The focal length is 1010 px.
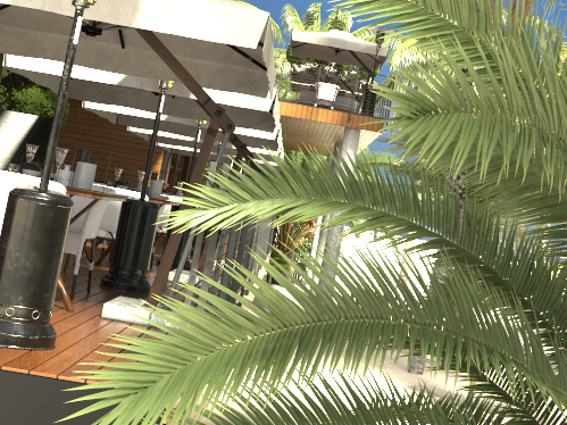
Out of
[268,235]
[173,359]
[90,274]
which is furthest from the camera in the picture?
[268,235]

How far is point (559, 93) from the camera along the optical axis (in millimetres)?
2829

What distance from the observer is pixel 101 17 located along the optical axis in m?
5.43

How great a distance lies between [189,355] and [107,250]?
727 cm

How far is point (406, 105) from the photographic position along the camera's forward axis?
7.78 feet

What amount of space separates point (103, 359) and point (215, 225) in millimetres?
878

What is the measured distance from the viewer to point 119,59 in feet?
25.6

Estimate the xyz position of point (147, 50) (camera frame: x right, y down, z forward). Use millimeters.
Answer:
(-1057, -1256, 7806)

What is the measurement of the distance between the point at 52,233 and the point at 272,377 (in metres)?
2.25

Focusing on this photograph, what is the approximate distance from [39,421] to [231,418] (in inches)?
38.4

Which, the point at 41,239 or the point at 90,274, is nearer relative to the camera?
the point at 41,239

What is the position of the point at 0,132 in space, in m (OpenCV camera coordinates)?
(-2.97, -0.85, 10.75)

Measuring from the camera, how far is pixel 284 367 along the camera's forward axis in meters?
2.97

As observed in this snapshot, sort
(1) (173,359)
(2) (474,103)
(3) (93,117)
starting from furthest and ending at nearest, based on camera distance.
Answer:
(3) (93,117) → (1) (173,359) → (2) (474,103)

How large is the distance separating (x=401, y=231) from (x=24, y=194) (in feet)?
6.00

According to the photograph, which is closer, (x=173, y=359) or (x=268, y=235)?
(x=173, y=359)

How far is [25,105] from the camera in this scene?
16803 millimetres

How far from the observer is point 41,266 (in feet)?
15.9

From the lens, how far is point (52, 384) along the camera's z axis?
4.34 metres

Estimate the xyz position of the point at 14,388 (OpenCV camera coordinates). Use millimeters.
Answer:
(-1108, 717, 4339)

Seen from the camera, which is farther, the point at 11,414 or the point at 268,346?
the point at 11,414

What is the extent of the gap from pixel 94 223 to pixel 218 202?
2896 millimetres

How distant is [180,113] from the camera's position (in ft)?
36.7
